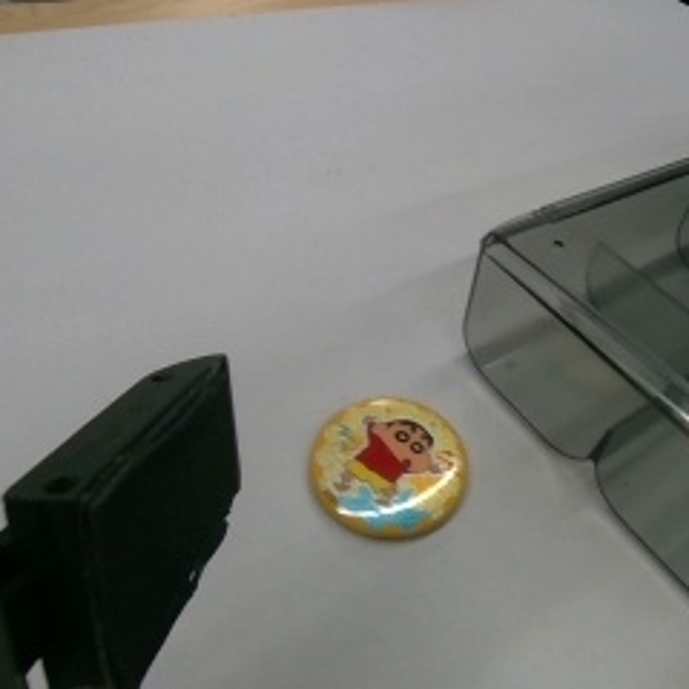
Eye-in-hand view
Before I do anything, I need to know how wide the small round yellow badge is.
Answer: about 4cm
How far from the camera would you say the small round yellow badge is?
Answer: about 17cm
